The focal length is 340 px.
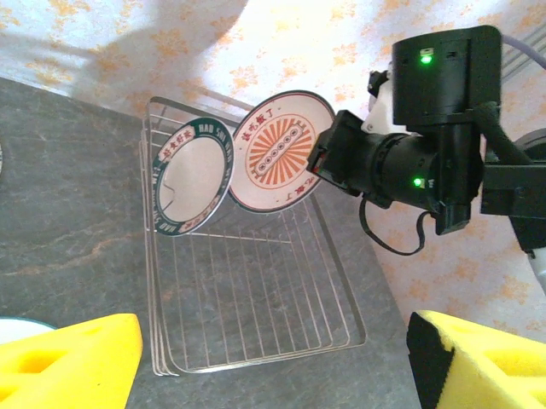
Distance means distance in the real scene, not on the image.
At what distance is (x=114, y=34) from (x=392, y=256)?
782 mm

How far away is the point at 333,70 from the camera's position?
0.645 m

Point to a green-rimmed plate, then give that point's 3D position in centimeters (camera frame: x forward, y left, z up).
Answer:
(194, 176), at (47.1, 10.4, 4.0)

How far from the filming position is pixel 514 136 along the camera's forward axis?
27.60 inches

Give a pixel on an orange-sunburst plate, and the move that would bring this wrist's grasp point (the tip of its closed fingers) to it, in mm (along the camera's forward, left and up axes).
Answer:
[281,151], offset (366, -17, 109)

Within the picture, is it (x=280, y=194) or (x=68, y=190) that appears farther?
(x=68, y=190)

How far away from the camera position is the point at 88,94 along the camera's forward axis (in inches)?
22.00

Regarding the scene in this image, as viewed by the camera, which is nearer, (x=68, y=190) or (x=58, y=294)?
(x=58, y=294)

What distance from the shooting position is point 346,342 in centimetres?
62.1

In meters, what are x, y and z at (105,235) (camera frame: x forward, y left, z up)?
(0.463, 0.227, -0.042)

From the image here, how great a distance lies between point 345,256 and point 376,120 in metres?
0.499

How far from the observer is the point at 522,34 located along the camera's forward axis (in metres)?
0.674

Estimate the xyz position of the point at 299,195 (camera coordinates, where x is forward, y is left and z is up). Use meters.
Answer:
(0.415, -0.037, 0.012)

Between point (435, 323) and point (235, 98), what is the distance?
0.620m

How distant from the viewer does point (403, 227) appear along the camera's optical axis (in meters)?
0.874

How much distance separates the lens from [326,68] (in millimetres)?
637

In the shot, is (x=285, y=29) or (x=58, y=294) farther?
(x=285, y=29)

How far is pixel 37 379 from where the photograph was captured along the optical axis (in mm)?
60

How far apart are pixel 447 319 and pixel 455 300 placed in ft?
2.567
